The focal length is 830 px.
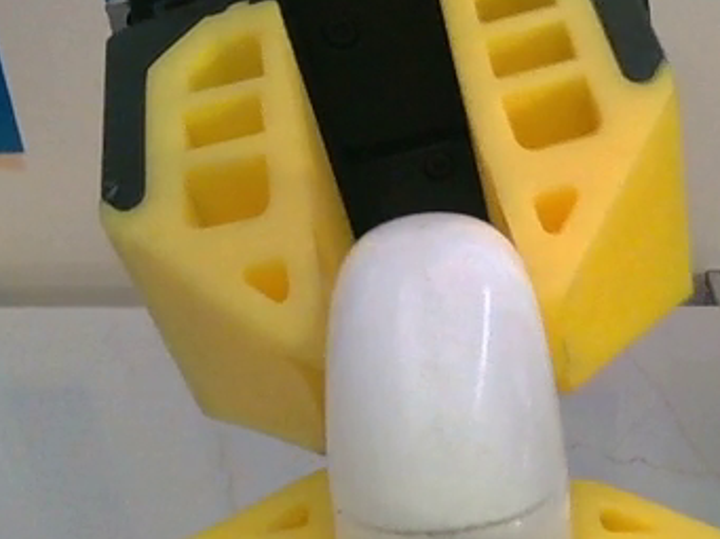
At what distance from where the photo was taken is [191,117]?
11.2cm

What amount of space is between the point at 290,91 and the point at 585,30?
0.129 feet

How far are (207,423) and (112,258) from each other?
30.0cm

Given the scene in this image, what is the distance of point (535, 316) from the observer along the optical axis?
0.231 ft

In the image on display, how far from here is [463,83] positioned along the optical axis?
0.341 ft

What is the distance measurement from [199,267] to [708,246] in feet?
2.14

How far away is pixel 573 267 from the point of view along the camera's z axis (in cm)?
8.4

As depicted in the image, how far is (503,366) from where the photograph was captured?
0.214 feet

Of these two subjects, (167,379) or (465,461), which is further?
(167,379)

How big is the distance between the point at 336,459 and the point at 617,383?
512 millimetres

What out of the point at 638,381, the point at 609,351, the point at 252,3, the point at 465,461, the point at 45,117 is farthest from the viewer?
the point at 45,117

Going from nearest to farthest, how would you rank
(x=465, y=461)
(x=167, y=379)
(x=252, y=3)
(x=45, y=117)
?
(x=465, y=461)
(x=252, y=3)
(x=167, y=379)
(x=45, y=117)

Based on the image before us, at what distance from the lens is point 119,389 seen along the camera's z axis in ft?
2.06

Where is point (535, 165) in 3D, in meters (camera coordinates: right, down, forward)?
(0.020, -0.012, 0.092)

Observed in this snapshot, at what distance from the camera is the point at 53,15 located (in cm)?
72.8

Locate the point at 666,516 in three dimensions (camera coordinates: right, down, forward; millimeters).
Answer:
(29, 23, 76)

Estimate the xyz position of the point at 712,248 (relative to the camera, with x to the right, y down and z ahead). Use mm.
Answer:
(295, -17, 668)

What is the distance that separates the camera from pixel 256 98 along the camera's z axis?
110 mm

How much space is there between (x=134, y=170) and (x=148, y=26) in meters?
0.03

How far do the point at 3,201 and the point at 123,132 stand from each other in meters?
0.77

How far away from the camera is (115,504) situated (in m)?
0.51

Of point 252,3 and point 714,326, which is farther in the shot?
point 714,326

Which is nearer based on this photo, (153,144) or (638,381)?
(153,144)
